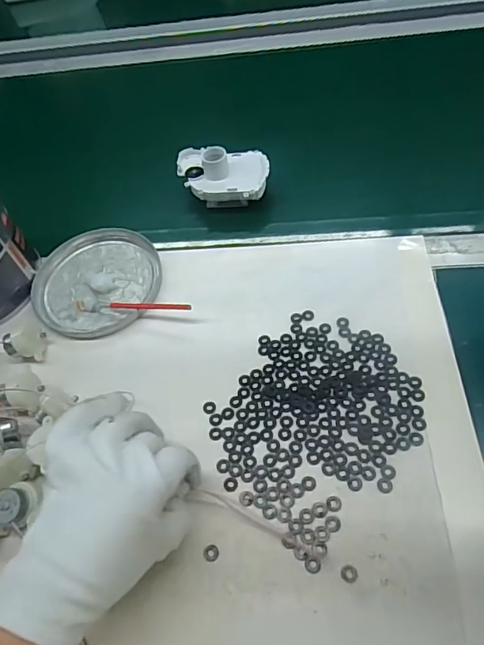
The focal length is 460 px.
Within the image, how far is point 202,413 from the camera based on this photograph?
384 mm

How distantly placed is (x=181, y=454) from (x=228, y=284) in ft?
0.618

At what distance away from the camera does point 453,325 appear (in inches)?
15.82

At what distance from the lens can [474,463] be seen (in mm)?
338

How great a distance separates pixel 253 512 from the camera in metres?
0.337

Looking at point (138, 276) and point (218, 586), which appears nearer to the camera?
point (218, 586)

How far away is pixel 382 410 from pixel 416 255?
16.1 cm

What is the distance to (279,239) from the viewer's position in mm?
480

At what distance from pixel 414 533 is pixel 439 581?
0.030 metres

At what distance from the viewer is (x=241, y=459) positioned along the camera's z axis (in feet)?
1.181

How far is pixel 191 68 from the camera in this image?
3.013 feet

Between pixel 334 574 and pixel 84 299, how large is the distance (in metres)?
0.328

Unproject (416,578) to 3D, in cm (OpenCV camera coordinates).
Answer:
(11.3, 16.6, 30.1)

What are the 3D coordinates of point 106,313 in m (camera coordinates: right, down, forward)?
(-0.132, -0.009, 0.451)

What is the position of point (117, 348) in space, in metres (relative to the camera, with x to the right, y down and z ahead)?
(-0.114, 0.024, 0.427)

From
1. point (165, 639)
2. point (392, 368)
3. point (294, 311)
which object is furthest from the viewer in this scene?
point (294, 311)

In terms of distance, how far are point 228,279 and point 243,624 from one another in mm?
284

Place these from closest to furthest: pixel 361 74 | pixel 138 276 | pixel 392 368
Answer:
pixel 392 368
pixel 138 276
pixel 361 74

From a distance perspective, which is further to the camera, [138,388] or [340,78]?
[340,78]

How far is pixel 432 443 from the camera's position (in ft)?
1.147

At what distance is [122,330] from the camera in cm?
43.9

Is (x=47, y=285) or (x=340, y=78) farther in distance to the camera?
(x=340, y=78)

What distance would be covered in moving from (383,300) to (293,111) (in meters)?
0.713
